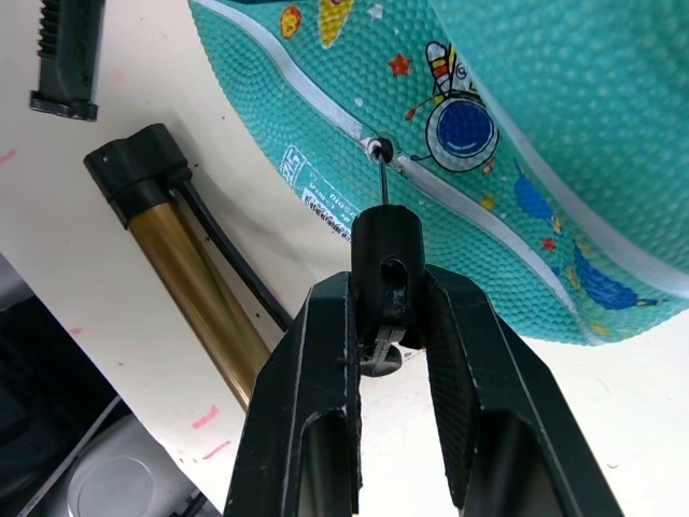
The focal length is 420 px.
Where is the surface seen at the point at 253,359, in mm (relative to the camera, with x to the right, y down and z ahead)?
(-49, 56, 223)

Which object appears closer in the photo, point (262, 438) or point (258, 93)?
point (262, 438)

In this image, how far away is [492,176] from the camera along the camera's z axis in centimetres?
11.1

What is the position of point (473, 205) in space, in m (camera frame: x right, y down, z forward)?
(0.035, -0.013, 0.117)

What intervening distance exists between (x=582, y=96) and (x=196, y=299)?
0.198 metres

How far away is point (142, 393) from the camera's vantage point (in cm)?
27.0

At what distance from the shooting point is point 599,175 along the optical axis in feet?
0.246

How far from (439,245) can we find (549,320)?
3.8 centimetres

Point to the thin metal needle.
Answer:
(382, 178)

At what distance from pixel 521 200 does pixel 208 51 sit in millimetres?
112

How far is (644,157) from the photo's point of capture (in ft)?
0.234

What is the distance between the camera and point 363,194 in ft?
0.431

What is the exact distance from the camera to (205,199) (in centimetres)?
24.0

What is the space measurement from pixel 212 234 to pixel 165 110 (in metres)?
0.074

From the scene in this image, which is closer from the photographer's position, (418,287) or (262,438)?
(262,438)

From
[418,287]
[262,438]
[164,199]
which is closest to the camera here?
[262,438]

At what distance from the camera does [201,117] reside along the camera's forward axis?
0.760 feet

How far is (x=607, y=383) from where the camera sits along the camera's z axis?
0.711 feet
